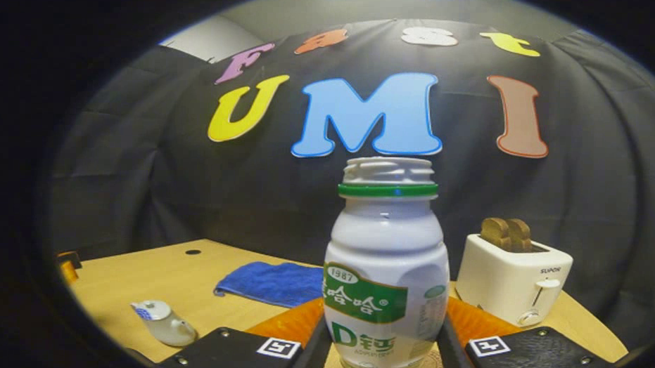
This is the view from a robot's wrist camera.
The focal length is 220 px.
the bottle located at (x=386, y=272) depth from viewpoint ... 7.0 centimetres
the spot at (x=454, y=270) range from camera ... 37.2 centimetres
closer one (the spot at (x=533, y=178), the spot at (x=218, y=189)) ... the spot at (x=533, y=178)
